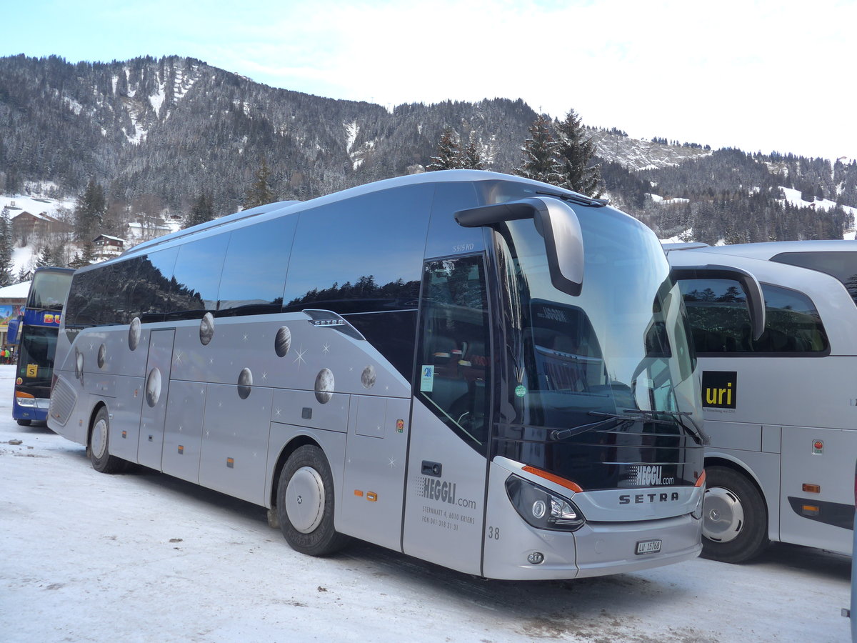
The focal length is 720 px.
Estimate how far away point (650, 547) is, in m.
5.513
